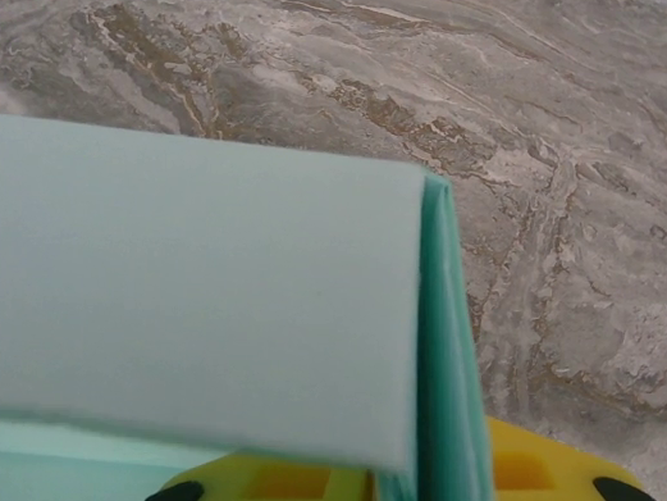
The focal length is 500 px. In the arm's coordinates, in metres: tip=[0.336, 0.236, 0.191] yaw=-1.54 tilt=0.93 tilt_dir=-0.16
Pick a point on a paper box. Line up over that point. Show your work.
Paper box: at (186, 301)
Going straight down, the gripper lands at: (397, 427)
Gap right in the picture ≈ -0.035 m
Gap up in the picture ≈ 0.010 m
Picture right, in the arm's axes = (cos(yaw), sin(yaw)) = (cos(-1.54), sin(-1.54)) = (0.031, -1.000)
Picture up, in the arm's axes = (-sin(yaw), cos(yaw)) = (1.000, 0.031)
Move = gap right * picture right + gap up * picture up = -0.035 * (0.031, -1.000) + 0.010 * (1.000, 0.031) = (0.009, 0.035) m
Goal = tip + move = (0.336, 0.236) + (0.009, 0.035) = (0.345, 0.271) m
Distance to move = sqrt(0.009^2 + 0.035^2) = 0.036 m
Lined up before the move (within 0.02 m)? 0.036 >= 0.02, so no
